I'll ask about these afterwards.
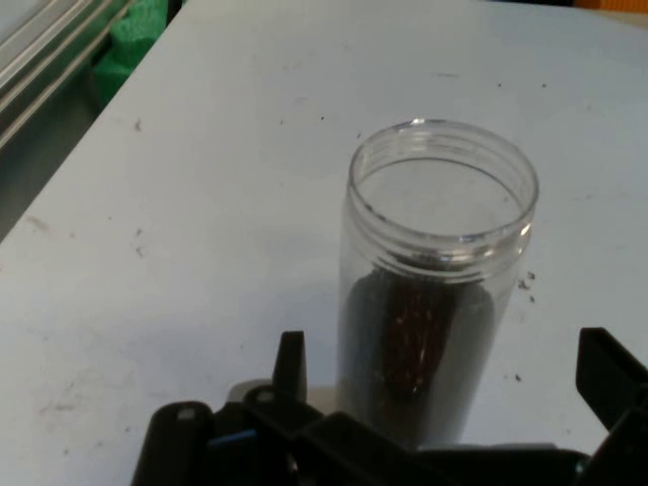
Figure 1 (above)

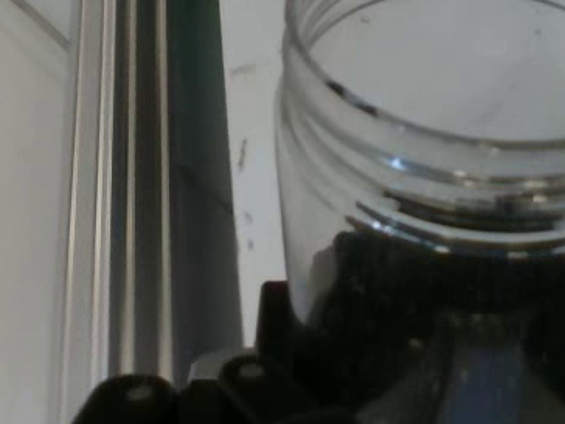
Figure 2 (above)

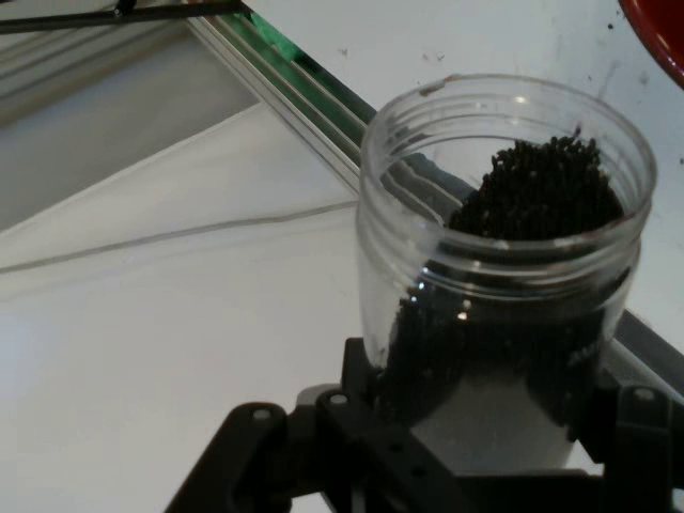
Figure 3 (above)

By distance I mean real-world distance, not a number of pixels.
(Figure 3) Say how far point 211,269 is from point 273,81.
approximately 28.7 centimeters
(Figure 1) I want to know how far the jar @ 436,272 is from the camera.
approximately 19.3 centimeters
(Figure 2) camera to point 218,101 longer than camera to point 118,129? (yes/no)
yes
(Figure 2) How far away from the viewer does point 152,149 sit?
approximately 66.3 centimeters
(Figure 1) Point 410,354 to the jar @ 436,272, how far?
approximately 4.5 centimeters
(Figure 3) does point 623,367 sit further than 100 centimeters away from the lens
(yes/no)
no
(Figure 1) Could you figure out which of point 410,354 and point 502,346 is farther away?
point 502,346
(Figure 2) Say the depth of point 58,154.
approximately 71.2 centimeters
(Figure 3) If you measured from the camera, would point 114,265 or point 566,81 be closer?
point 566,81
